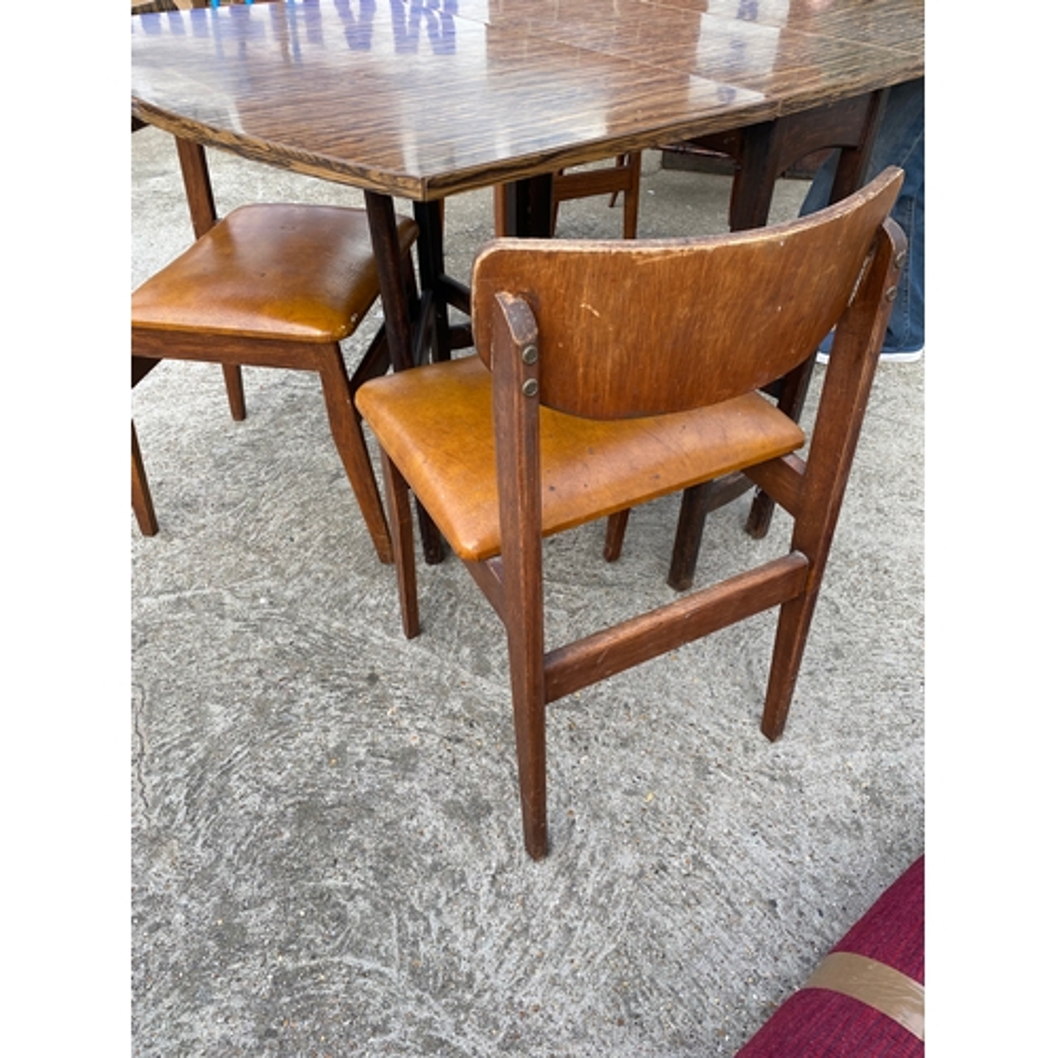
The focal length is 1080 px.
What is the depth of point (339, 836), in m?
1.403
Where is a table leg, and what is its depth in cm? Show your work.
Pixel: (754, 212)
Edge pixels: (682, 589), (822, 106)
Apparent size = √((822 - 682)² + (589 - 106)²) = 503 px
Real size ≈ 68.0 cm
Distance = focal length · real size / apparent size = 1080 · 68.0 / 503 = 146.0 cm
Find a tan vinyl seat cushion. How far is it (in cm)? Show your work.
Pixel: (568, 445)
Edge pixels: (381, 445), (800, 445)
Apparent size = 800 - 381 = 419 px
Real size ≈ 49.7 cm
Distance = focal length · real size / apparent size = 1080 · 49.7 / 419 = 128.1 cm
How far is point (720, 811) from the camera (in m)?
1.432
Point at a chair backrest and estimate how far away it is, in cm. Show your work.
Pixel: (680, 307)
Edge pixels: (477, 345), (862, 269)
Apparent size = √((862 - 477)² + (345 - 269)²) = 392 px
Real size ≈ 35.2 cm
Distance = focal length · real size / apparent size = 1080 · 35.2 / 392 = 97.0 cm
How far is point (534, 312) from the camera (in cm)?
94.3
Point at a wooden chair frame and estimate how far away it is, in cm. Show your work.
Pixel: (263, 356)
Edge pixels: (178, 140), (390, 559)
Apparent size = √((390 - 178)² + (559 - 140)²) = 470 px
Real size ≈ 69.8 cm
Distance = focal length · real size / apparent size = 1080 · 69.8 / 470 = 160.4 cm
